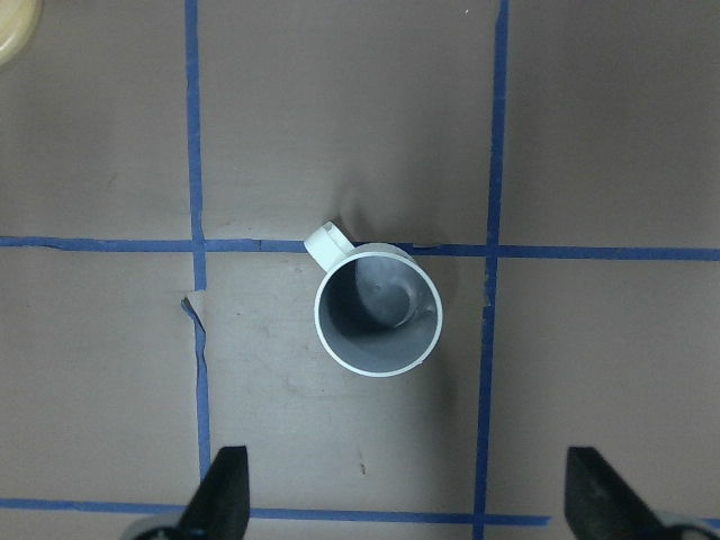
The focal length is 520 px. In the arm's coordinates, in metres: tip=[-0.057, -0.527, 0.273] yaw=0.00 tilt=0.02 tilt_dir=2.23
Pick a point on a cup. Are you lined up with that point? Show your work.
Cup: pixel (378, 306)
Going straight down, the gripper lands at: (385, 309)
Gap right in the image ≈ -0.006 m
Gap up in the image ≈ 0.002 m
Image right, in the arm's axes = (cos(yaw), sin(yaw)) = (cos(0.00), sin(0.00)) = (1.000, 0.000)
Image up, in the arm's axes = (-sin(yaw), cos(yaw)) = (0.000, 1.000)
Move = gap right × image right + gap up × image up = -0.006 × (1.000, 0.000) + 0.002 × (0.000, 1.000) = (-0.006, 0.002) m
New position = tip + move = (-0.057, -0.527) + (-0.006, 0.002) = (-0.063, -0.525) m
Length of the move = √((-0.006)² + 0.002²) = 0.006 m
Lined up (within 0.02 m)? 0.006 < 0.02, so yes
